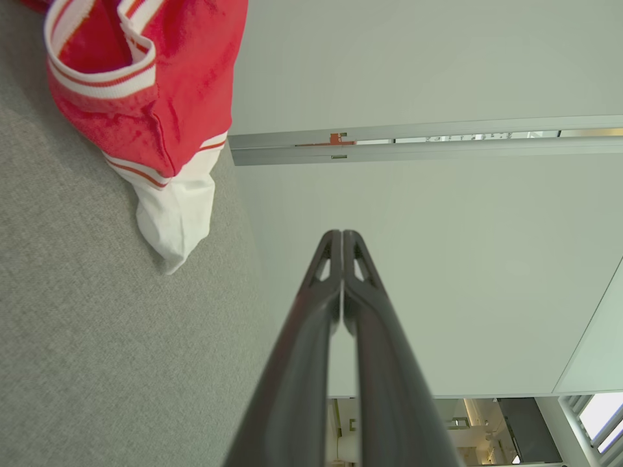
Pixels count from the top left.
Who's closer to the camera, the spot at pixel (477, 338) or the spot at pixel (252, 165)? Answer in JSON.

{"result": "spot at pixel (252, 165)"}

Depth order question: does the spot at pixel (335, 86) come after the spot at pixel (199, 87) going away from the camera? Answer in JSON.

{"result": true}

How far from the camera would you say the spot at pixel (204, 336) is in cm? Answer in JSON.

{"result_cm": 30.5}

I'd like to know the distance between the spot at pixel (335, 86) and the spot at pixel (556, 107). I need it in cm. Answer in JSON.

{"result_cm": 44.1}

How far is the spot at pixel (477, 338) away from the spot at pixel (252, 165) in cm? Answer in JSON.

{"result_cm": 83.4}

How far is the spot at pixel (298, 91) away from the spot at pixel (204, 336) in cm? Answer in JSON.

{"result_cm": 51.5}

